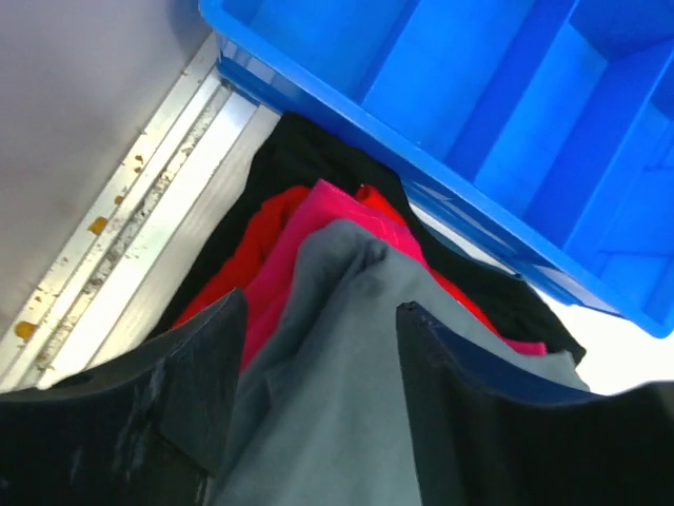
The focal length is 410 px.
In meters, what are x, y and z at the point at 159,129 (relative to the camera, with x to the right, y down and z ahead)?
(-0.118, -0.084, 0.289)

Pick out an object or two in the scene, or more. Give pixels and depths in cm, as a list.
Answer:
- blue compartment bin (474,105): 30.6 cm
- grey shirt (337,359): 16.4 cm
- aluminium rail (138,211): 29.1 cm

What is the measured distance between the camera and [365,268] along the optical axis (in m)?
0.169

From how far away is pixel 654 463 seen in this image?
36 millimetres

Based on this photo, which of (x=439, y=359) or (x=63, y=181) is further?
(x=63, y=181)

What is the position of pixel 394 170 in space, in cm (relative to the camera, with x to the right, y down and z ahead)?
(4.1, -5.2, 26.8)

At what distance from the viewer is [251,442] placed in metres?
0.160

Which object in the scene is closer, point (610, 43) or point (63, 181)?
point (63, 181)

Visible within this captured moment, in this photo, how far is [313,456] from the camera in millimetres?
160

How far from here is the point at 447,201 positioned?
26.3 cm

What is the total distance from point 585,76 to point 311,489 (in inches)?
13.77

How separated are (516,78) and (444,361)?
0.255 metres

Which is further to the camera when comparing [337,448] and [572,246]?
[572,246]

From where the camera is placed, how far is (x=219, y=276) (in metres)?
0.227

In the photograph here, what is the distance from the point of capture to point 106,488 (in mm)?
68

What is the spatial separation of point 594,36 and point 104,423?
39.2 centimetres

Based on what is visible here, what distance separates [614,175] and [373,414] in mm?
307

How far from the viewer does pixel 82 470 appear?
61 millimetres
